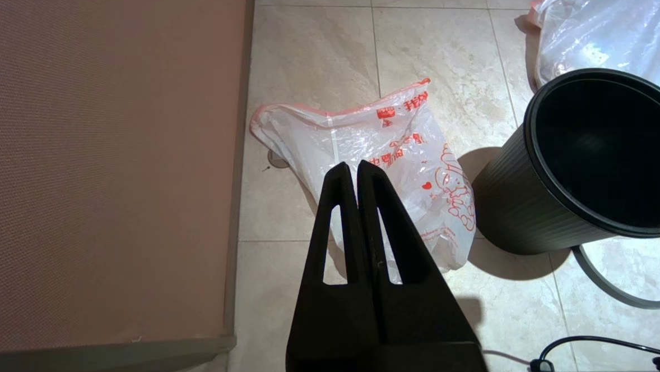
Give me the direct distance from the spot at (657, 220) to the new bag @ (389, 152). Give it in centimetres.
about 41 cm

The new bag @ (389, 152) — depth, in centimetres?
about 73 cm

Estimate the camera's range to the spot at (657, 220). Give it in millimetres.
about 507 mm

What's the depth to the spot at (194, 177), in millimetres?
about 469 mm

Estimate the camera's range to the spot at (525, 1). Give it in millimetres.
about 1038 mm

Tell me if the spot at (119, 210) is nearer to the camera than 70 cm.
yes

